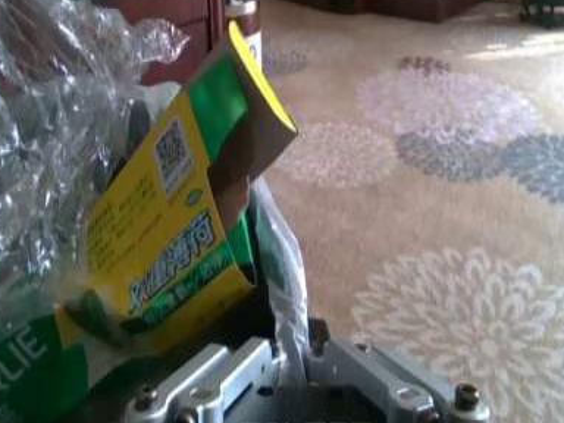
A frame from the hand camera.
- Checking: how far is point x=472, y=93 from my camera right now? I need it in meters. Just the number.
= 1.627
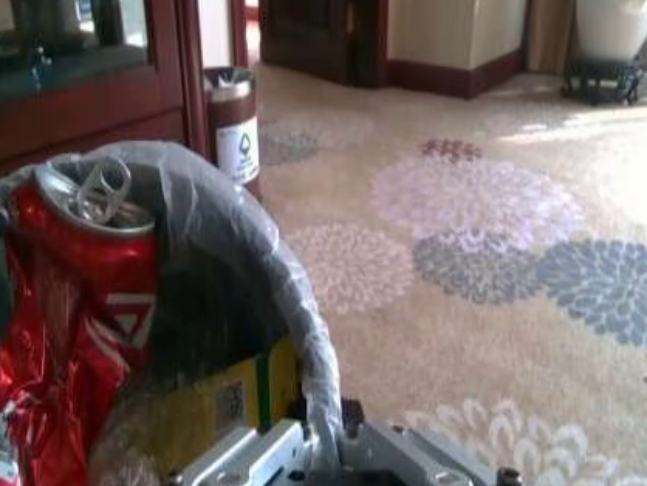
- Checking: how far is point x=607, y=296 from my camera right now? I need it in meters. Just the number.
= 1.048
